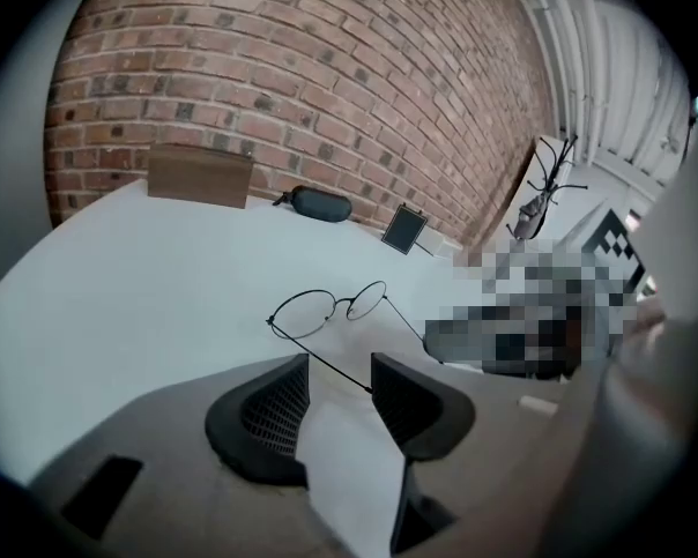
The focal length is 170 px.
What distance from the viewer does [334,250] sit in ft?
1.079

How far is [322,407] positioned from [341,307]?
0.116 m

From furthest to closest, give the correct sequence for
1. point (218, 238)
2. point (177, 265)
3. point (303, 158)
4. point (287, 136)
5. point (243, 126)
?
point (303, 158) → point (287, 136) → point (243, 126) → point (218, 238) → point (177, 265)

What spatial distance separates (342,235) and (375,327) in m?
0.268

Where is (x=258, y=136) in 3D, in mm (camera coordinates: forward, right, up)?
(307, -211, 334)

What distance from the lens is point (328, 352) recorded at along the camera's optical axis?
15.6cm

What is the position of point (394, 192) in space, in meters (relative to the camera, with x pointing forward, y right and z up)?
(0.584, 0.169, 0.314)

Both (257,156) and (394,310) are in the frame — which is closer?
(394,310)

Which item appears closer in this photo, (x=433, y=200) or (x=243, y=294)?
(x=243, y=294)

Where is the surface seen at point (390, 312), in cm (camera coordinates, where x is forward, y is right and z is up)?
(24.7, 5.9, -4.8)

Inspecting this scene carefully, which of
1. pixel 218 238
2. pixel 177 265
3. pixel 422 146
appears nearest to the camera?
pixel 177 265

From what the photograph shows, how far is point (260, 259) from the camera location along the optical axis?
0.702 feet

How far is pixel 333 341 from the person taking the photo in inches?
6.64

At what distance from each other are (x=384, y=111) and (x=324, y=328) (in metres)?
0.586

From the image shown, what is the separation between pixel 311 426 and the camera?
99mm

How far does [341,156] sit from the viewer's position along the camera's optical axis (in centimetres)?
42.6

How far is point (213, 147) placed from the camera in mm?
272

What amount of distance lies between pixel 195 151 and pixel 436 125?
0.718 meters

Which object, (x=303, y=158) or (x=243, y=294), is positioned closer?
(x=243, y=294)

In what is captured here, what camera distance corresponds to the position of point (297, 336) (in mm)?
155

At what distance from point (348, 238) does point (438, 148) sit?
54.2cm

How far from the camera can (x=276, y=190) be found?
0.412 meters

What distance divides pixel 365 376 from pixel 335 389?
3.5cm
